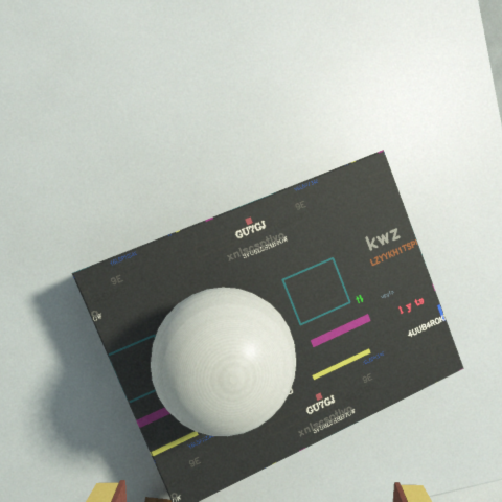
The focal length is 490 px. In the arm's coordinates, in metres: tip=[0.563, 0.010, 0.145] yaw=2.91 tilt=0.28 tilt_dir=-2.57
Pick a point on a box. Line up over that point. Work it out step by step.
Box: pixel (326, 296)
Where the gripper would land: (234, 430)
Error right in the image ≈ 0.051 m
Error up in the image ≈ 0.043 m
Image right, in the arm's axes = (cos(yaw), sin(yaw)) = (cos(2.91), sin(2.91)) = (-0.973, 0.230)
Image up, in the arm's axes = (-sin(yaw), cos(yaw)) = (-0.230, -0.973)
Move = error right * image right + error up * image up = 0.051 * (-0.973, 0.230) + 0.043 * (-0.230, -0.973) = (-0.060, -0.030) m
Target = tip + move = (0.563, 0.010) + (-0.060, -0.030) = (0.503, -0.020) m
Distance to move = sqrt((-0.060)^2 + (-0.030)^2) = 0.067 m
Lined up before the move (within 0.02 m)? 0.067 >= 0.02, so no
